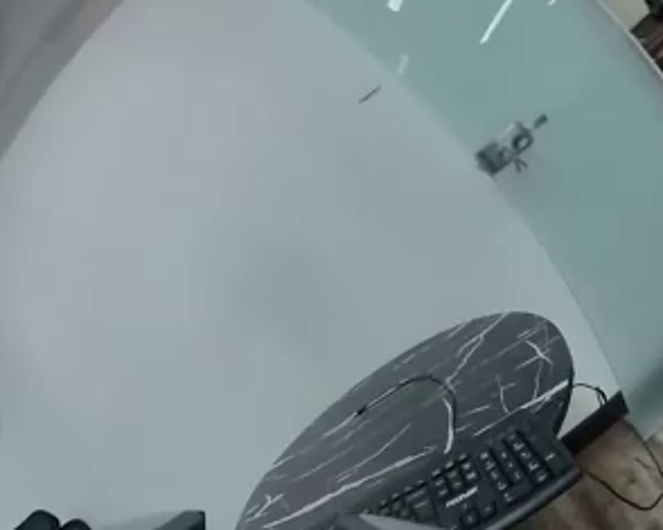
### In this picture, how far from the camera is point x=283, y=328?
Around 1101 millimeters.

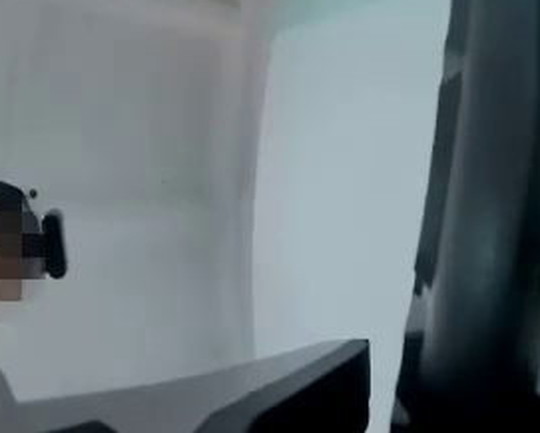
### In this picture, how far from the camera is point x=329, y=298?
Around 1187 millimeters.

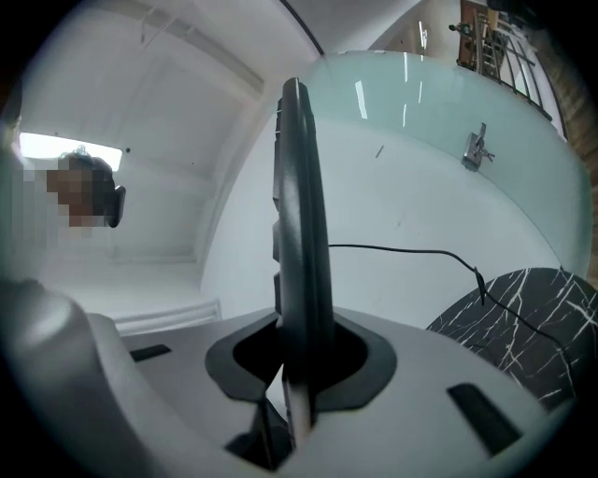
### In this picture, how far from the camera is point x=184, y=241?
Around 1951 millimeters.

